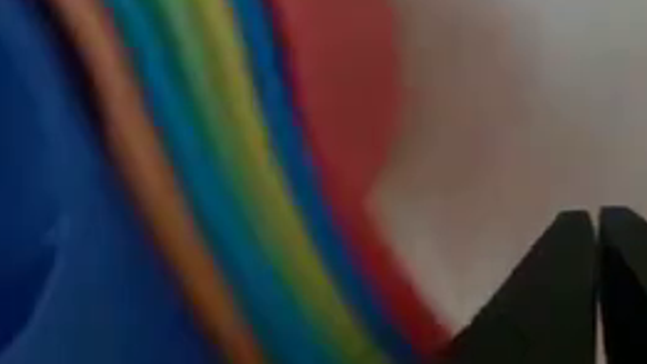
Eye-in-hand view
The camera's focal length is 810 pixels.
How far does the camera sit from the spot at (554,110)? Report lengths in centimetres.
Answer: approx. 13.2 centimetres
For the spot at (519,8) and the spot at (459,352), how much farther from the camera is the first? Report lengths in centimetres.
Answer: approx. 6.4 centimetres
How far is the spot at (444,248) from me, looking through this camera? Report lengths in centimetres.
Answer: approx. 14.6 centimetres
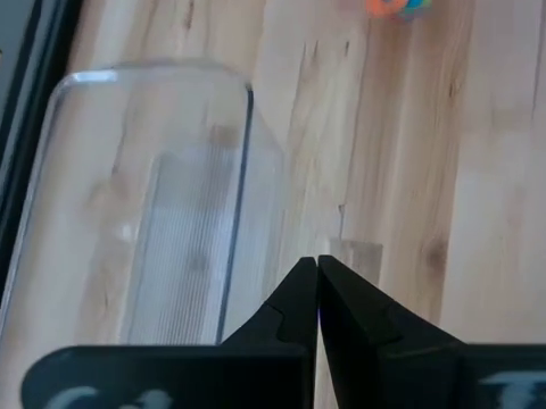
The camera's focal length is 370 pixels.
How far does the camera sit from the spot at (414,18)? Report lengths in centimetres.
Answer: approx. 28.9 centimetres
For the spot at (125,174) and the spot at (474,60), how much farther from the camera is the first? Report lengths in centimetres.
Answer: approx. 8.7 centimetres
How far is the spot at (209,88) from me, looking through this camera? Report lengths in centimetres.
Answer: approx. 34.1 centimetres
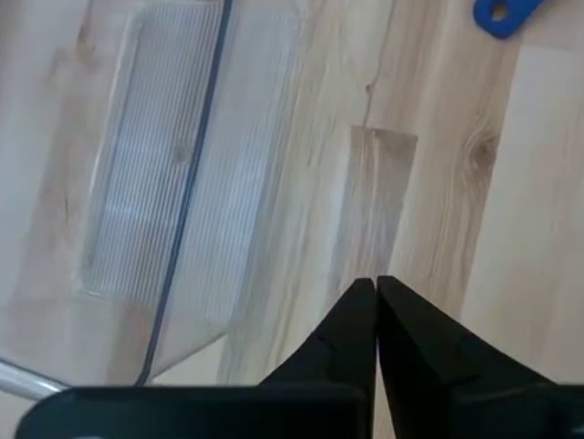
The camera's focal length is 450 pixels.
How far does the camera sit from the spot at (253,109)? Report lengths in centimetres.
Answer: approx. 28.8 centimetres
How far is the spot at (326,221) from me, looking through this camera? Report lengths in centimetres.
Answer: approx. 26.5 centimetres
